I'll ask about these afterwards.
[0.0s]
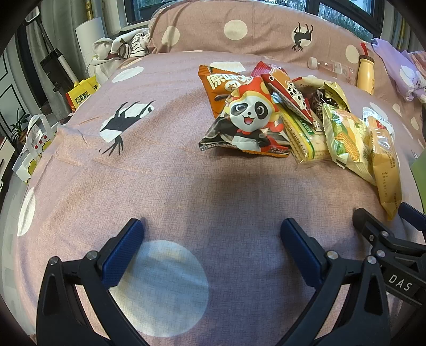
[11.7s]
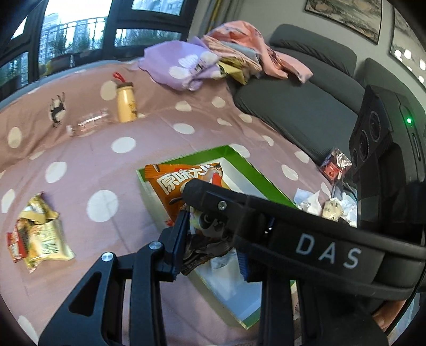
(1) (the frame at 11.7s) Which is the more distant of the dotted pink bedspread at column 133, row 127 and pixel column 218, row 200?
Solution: the dotted pink bedspread at column 133, row 127
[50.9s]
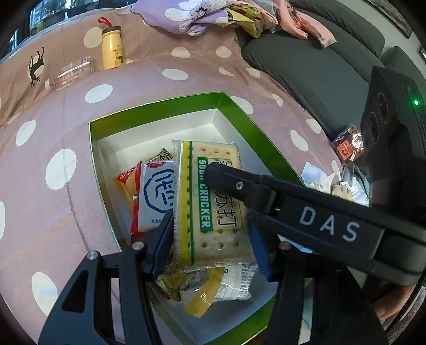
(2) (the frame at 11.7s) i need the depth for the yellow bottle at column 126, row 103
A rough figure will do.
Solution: 45 cm
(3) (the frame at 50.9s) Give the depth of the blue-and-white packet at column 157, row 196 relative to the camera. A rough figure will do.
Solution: 14 cm
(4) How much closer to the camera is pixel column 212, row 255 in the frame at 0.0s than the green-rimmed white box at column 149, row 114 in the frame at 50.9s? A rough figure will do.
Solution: 10 cm
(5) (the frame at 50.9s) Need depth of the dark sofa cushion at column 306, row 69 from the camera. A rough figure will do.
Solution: 46 cm
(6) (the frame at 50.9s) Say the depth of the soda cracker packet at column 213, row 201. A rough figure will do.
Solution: 11 cm
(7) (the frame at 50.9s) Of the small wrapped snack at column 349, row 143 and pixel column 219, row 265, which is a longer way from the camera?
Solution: the small wrapped snack at column 349, row 143
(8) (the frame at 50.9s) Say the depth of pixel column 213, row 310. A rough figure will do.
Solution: 14 cm
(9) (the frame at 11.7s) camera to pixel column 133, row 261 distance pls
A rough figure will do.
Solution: 6 cm
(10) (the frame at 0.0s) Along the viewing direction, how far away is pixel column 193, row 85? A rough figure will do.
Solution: 20 cm
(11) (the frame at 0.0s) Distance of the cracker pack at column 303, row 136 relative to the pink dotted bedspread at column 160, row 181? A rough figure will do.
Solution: 13 cm
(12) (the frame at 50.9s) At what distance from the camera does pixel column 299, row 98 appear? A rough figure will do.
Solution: 51 cm
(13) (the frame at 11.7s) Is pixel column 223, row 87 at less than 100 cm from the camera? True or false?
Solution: true
